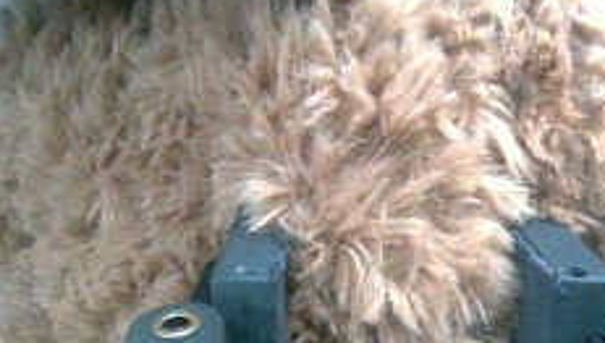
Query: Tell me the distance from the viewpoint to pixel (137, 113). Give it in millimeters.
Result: around 110 mm
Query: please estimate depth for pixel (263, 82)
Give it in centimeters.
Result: around 9.4 cm
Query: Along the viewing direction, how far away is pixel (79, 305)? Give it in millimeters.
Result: around 113 mm
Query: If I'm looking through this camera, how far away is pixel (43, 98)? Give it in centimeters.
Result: around 12.8 cm
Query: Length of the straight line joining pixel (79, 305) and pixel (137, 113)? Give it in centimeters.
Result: around 3.9 cm
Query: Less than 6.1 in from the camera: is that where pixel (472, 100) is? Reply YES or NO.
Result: YES
